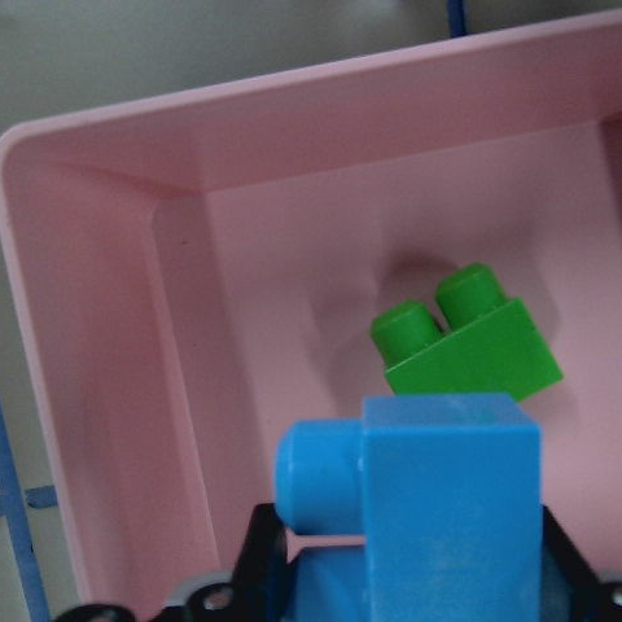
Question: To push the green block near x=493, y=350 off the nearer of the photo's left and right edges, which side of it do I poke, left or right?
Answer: Left.

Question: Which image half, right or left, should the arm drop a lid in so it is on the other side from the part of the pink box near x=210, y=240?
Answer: Right.

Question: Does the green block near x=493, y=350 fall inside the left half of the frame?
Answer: No.

